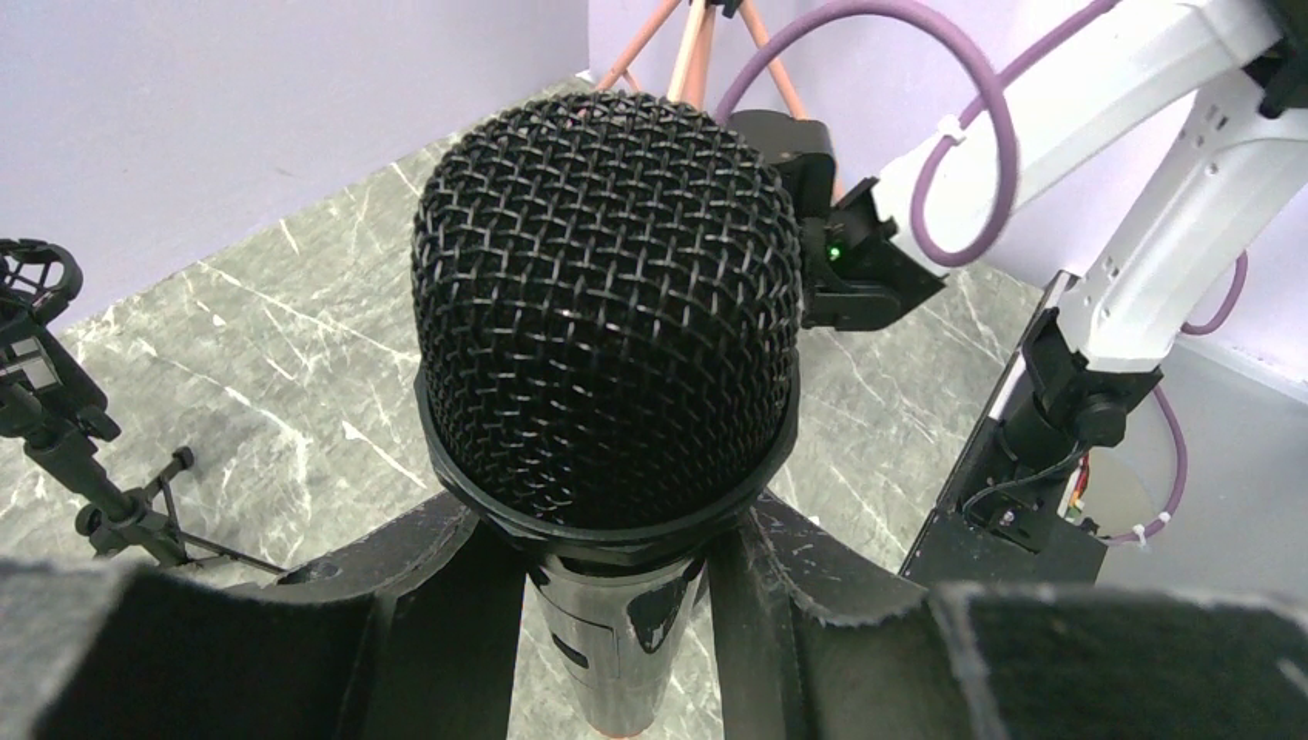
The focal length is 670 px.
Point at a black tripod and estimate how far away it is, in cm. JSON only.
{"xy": [51, 396], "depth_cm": 33.4}
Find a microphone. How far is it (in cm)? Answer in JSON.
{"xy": [606, 230], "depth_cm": 6.6}
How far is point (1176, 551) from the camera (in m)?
0.54
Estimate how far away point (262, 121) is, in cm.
66.1
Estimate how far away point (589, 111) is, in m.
0.07
